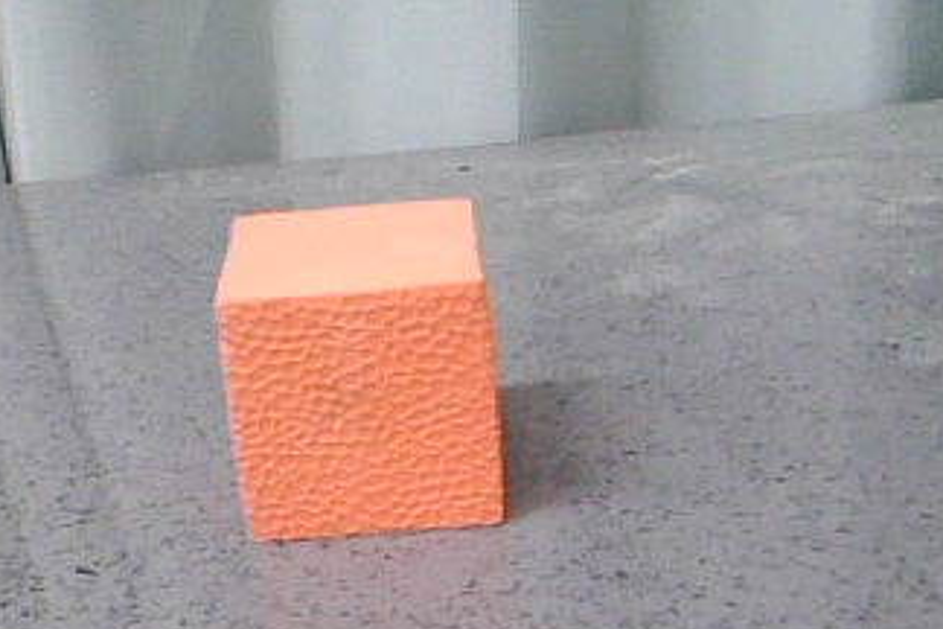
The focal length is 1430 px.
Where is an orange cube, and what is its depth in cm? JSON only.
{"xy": [356, 327], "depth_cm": 30.7}
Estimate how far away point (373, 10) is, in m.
0.625
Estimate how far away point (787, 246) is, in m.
0.487
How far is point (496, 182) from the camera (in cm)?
58.7
